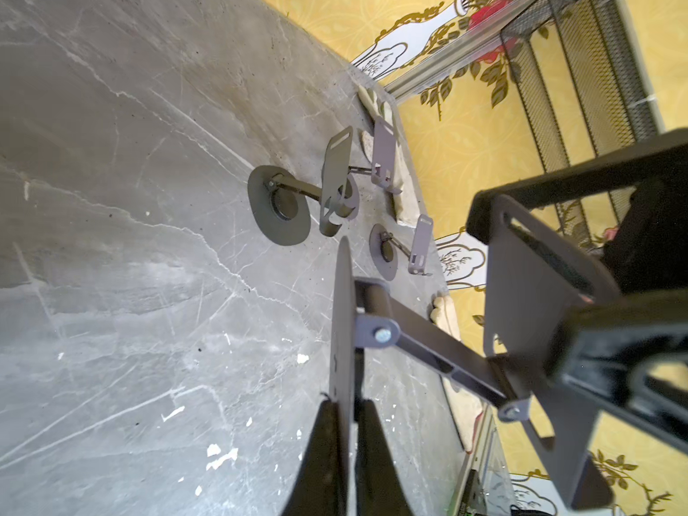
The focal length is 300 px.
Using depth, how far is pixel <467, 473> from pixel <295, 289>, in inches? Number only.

18.7

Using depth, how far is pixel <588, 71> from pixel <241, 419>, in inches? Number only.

27.2

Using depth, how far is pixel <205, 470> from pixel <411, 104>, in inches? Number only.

30.3

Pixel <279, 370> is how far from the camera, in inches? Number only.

10.4

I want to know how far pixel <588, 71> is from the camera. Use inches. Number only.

19.6

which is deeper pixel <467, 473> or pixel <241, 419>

pixel <467, 473>

